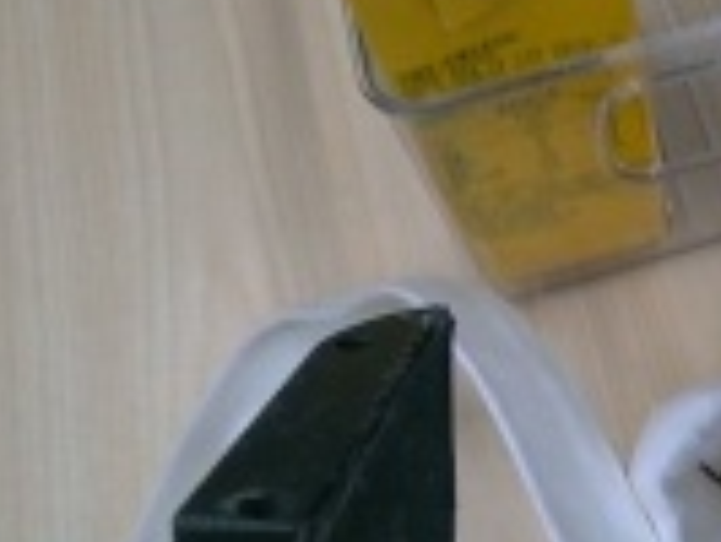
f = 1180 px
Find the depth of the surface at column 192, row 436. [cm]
Close to 24.2 cm.
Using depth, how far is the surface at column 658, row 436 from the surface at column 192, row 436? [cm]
roughly 10.2 cm
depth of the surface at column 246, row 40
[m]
Estimated at 0.314 m.
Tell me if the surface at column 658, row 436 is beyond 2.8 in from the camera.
yes
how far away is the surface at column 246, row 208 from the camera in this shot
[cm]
About 29.0 cm.
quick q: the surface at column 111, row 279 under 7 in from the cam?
no
